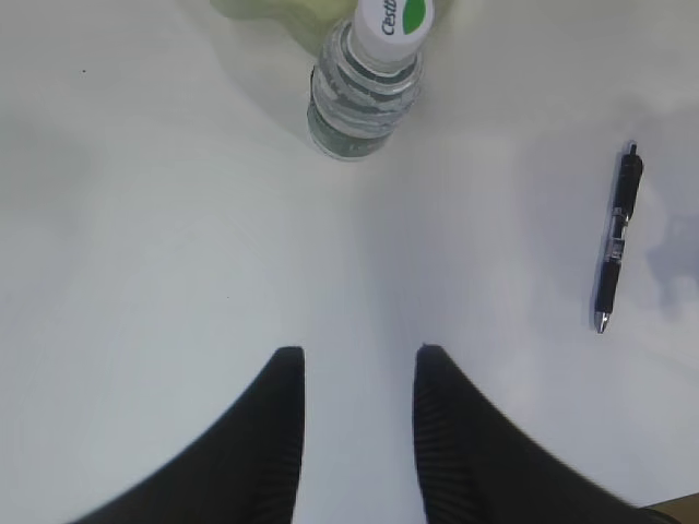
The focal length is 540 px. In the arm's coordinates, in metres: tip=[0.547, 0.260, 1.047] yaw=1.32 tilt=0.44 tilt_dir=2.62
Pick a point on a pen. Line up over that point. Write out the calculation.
Pen: pixel (631, 164)
Going straight down, the gripper lands at: (308, 311)
Gap right in the picture ≈ 0.246 m
Gap up in the picture ≈ 0.115 m
Picture right, in the arm's axes = (cos(yaw), sin(yaw)) = (cos(1.32), sin(1.32)) = (0.248, 0.969)
Picture up, in the arm's axes = (-sin(yaw), cos(yaw)) = (-0.969, 0.248)
Move = gap right × picture right + gap up × picture up = 0.246 × (0.248, 0.969) + 0.115 × (-0.969, 0.248) = (-0.050, 0.267) m
Goal = tip + move = (0.547, 0.260) + (-0.050, 0.267) = (0.497, 0.527) m
Length of the move = √((-0.050)² + 0.267²) = 0.272 m
Lined up before the move (within 0.02 m)? 0.272 ≥ 0.02, so no
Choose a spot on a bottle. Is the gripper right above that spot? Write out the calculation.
Bottle: pixel (367, 71)
Going straight down, the gripper lands at: (308, 311)
Gap right in the picture ≈ 0.020 m
Gap up in the picture ≈ 0.124 m
Picture right, in the arm's axes = (cos(yaw), sin(yaw)) = (cos(1.32), sin(1.32)) = (0.248, 0.969)
Picture up, in the arm's axes = (-sin(yaw), cos(yaw)) = (-0.969, 0.248)
Move = gap right × picture right + gap up × picture up = 0.020 × (0.248, 0.969) + 0.124 × (-0.969, 0.248) = (-0.115, 0.050) m
Goal = tip + move = (0.547, 0.260) + (-0.115, 0.050) = (0.432, 0.310) m
Length of the move = √((-0.115)² + 0.050²) = 0.125 m
Lined up (within 0.02 m)? 0.125 ≥ 0.02, so no
